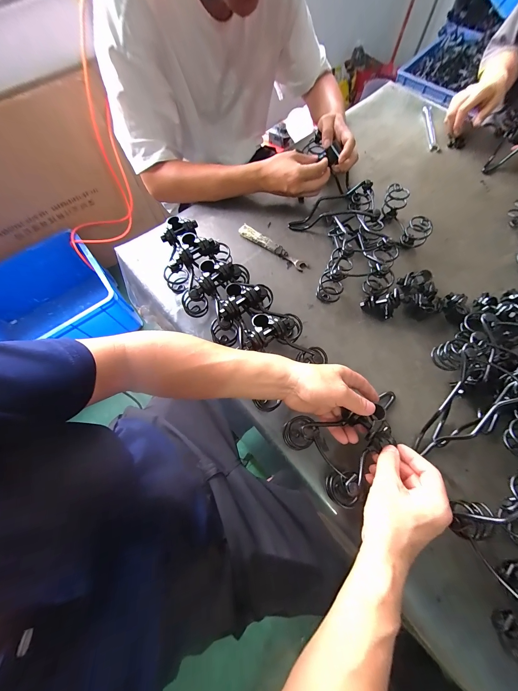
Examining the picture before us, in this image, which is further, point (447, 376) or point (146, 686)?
point (447, 376)

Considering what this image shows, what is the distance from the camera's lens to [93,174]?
1.09 meters

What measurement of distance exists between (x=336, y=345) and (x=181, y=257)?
307 millimetres

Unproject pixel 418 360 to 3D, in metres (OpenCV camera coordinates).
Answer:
(0.268, 0.025, 0.425)

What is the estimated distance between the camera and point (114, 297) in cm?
106.5

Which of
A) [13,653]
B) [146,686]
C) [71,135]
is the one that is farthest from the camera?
[71,135]

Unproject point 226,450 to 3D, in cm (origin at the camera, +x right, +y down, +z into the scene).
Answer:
(-6.5, 20.9, 50.1)

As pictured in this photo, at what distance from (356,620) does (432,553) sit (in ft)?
0.55

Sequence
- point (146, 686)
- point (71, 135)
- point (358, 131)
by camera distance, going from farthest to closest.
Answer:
point (71, 135)
point (358, 131)
point (146, 686)

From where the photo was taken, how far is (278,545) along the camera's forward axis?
422mm

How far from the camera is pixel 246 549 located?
0.41 meters

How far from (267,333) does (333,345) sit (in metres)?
0.14

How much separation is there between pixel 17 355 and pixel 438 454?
1.715ft

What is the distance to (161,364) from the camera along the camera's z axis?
0.30m

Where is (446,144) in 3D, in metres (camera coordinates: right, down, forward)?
(0.469, -0.503, 0.635)

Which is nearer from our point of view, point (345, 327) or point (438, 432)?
point (438, 432)

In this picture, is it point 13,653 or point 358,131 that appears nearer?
point 13,653

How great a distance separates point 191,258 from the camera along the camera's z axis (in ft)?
1.43

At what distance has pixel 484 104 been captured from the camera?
0.59 meters

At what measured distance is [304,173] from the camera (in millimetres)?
488

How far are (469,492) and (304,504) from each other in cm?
26.5

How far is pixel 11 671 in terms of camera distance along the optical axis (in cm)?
14.4

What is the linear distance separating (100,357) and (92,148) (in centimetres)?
124.6
